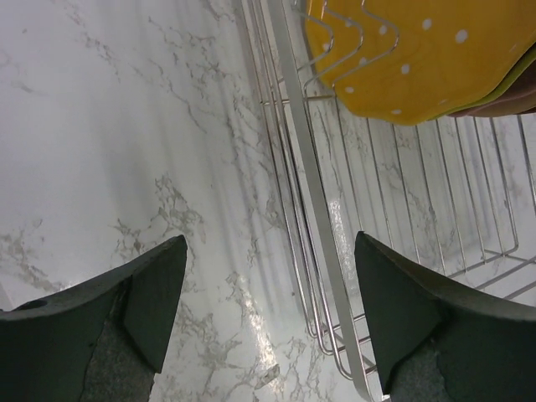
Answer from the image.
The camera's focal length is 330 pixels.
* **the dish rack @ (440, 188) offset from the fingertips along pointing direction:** 16 cm
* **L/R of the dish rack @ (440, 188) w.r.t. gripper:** right
